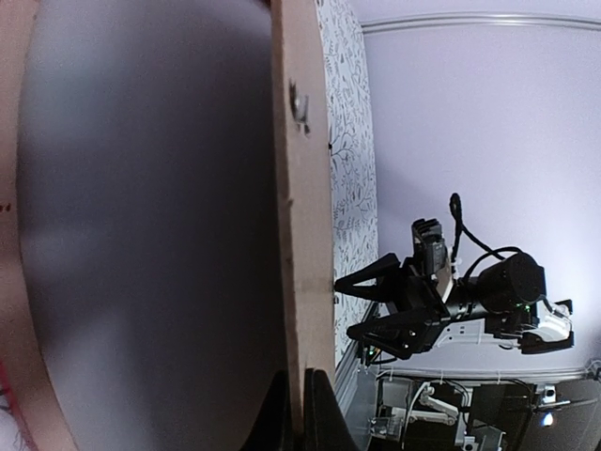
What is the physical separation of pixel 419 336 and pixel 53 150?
0.324 meters

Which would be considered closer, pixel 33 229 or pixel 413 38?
pixel 33 229

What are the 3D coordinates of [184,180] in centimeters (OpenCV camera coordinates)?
(-6.3, -2.2, 17.1)

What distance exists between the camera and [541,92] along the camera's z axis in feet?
2.096

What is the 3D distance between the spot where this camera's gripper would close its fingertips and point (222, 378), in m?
0.127

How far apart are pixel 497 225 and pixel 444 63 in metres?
0.455

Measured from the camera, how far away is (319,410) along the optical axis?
0.069 m

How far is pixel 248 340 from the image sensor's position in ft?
0.752

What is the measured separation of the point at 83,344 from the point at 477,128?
885mm

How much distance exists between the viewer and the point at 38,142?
0.300ft

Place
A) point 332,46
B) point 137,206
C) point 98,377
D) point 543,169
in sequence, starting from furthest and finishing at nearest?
point 543,169 → point 332,46 → point 137,206 → point 98,377

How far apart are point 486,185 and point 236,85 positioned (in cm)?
74.5

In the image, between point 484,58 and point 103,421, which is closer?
point 103,421

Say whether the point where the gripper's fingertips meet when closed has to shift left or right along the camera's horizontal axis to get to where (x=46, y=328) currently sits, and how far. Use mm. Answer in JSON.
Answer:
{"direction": "left", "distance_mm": 97}

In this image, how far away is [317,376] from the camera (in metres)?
0.085

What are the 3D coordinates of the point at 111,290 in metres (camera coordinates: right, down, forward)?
(-0.083, 0.031, 0.124)

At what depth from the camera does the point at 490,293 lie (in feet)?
1.008

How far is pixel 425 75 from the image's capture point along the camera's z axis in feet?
2.489

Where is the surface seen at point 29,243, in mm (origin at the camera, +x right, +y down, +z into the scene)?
(-98, 8, 89)

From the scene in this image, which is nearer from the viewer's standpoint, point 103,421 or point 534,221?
point 103,421

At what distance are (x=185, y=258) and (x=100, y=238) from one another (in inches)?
2.23

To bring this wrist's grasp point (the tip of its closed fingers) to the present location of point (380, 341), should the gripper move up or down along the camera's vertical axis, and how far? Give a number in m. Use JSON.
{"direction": "down", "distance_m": 0.073}

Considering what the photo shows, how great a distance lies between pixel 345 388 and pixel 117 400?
1.549 feet

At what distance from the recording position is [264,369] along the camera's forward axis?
251mm

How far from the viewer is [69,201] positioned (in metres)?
0.106

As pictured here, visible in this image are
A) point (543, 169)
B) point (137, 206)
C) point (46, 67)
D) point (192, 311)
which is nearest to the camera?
point (46, 67)

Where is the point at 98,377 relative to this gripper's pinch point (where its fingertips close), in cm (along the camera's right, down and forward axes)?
(-8.8, 1.7, 1.7)
